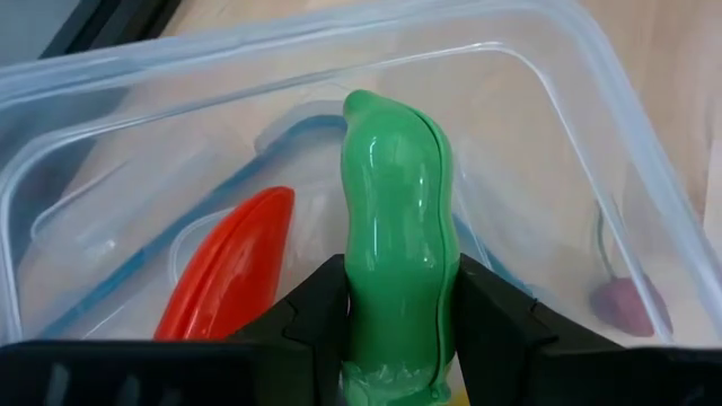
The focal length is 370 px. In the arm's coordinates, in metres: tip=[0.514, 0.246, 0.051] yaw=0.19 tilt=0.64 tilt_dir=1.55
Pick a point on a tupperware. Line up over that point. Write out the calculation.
Tupperware: at (632, 169)
Going straight down, the gripper lands at: (398, 270)
Offset right in the image ≈ 0.139 m
Offset up in the image ≈ 0.059 m
Image right, in the arm's axes = (cos(yaw), sin(yaw)) = (cos(0.19), sin(0.19)) = (0.982, 0.189)
Image up, in the arm's axes = (-sin(yaw), cos(yaw)) = (-0.189, 0.982)
Move = offset right · image right + offset up · image up = 0.139 · (0.982, 0.189) + 0.059 · (-0.189, 0.982) = (0.125, 0.084) m
Goal = tip + move = (0.514, 0.246) + (0.125, 0.084) = (0.639, 0.330) m
Length of the move = √(0.125² + 0.084²) = 0.151 m
Lined up to begin with (within 0.02 m)? 0.151 ≥ 0.02, so no
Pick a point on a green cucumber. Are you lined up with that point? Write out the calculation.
Green cucumber: at (397, 214)
Going straight down, the gripper lands at: (398, 270)
Offset right in the image ≈ -0.008 m
Offset up in the image ≈ 0.009 m
Image right, in the arm's axes = (cos(yaw), sin(yaw)) = (cos(0.19), sin(0.19)) = (0.982, 0.189)
Image up, in the arm's axes = (-sin(yaw), cos(yaw)) = (-0.189, 0.982)
Move = offset right · image right + offset up · image up = -0.008 · (0.982, 0.189) + 0.009 · (-0.189, 0.982) = (-0.010, 0.007) m
Goal = tip + move = (0.514, 0.246) + (-0.010, 0.007) = (0.504, 0.253) m
Length of the move = √((-0.010)² + 0.007²) = 0.012 m
Lined up (within 0.02 m)? 0.012 < 0.02, so yes
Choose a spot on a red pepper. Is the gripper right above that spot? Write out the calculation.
Red pepper: at (226, 276)
Going straight down, the gripper lands at: (398, 270)
Offset right in the image ≈ -0.050 m
Offset up in the image ≈ -0.003 m
Image right, in the arm's axes = (cos(yaw), sin(yaw)) = (cos(0.19), sin(0.19)) = (0.982, 0.189)
Image up, in the arm's axes = (-sin(yaw), cos(yaw)) = (-0.189, 0.982)
Move = offset right · image right + offset up · image up = -0.050 · (0.982, 0.189) + (-0.003) · (-0.189, 0.982) = (-0.049, -0.012) m
Goal = tip + move = (0.514, 0.246) + (-0.049, -0.012) = (0.465, 0.234) m
Length of the move = √((-0.049)² + (-0.012)²) = 0.050 m
Lined up (within 0.02 m)? 0.050 ≥ 0.02, so no
